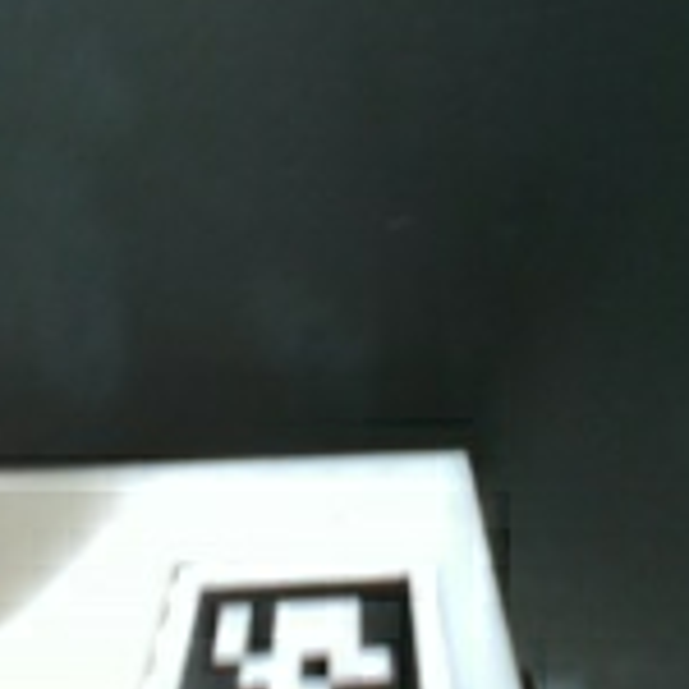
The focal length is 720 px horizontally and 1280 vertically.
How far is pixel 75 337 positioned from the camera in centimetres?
9.7

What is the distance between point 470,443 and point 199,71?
0.150ft

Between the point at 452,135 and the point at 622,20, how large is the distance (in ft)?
0.08

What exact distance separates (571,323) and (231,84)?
0.160ft

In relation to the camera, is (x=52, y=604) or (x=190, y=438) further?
(x=190, y=438)

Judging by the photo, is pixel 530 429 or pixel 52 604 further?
pixel 530 429

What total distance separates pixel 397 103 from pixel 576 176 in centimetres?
2.5

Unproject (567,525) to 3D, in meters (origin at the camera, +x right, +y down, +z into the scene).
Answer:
(0.032, 0.015, 0.103)

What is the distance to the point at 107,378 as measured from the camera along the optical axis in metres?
0.10

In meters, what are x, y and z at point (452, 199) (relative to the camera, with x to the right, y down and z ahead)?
(0.014, -0.011, 0.096)

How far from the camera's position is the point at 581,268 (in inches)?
3.83

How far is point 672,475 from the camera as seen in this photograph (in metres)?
0.10

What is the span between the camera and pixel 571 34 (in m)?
0.09

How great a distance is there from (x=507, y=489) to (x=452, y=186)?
2.6 cm

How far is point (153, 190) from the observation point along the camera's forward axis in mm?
95

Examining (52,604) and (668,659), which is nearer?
(52,604)

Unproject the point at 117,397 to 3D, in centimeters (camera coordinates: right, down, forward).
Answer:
(-3.0, 0.4, 9.9)

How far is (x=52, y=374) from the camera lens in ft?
0.32

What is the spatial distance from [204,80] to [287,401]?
0.03m

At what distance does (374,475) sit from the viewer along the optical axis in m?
0.08

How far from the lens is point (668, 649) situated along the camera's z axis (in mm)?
106
